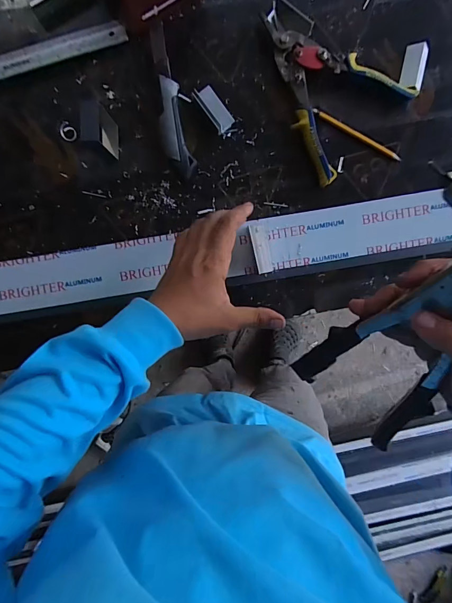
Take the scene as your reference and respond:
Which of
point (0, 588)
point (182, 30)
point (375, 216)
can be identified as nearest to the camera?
point (0, 588)

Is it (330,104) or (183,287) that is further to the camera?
(330,104)

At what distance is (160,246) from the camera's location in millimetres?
438

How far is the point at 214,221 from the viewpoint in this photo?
358 millimetres

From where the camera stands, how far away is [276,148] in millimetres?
498

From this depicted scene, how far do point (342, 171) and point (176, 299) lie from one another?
0.319m

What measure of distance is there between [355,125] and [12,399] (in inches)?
20.52

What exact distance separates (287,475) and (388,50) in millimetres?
554

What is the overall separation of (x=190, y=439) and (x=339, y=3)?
1.927 feet

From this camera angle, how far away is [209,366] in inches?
43.08

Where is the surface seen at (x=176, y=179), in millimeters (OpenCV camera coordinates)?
(-68, -167, 496)

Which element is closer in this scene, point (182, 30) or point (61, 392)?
point (61, 392)

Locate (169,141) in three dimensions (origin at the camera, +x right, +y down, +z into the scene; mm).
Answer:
(-75, -212, 475)

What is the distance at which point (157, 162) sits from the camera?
49.3 cm

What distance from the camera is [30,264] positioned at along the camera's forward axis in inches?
17.19

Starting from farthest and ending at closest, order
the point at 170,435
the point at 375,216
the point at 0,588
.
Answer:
the point at 375,216 → the point at 170,435 → the point at 0,588

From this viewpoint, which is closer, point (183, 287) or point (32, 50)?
point (183, 287)

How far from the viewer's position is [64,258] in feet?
1.438

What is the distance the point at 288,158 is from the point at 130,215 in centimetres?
23.2

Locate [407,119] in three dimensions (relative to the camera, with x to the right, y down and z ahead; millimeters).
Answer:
(252, -253, 500)

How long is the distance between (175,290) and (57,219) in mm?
258

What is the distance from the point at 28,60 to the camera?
0.473 m

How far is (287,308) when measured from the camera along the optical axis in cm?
51.3
